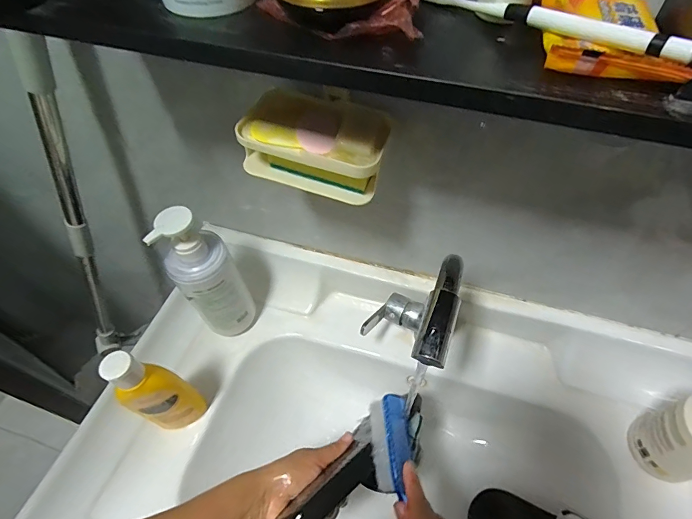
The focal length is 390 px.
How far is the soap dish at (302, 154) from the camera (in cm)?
38.4
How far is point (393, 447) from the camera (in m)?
0.410
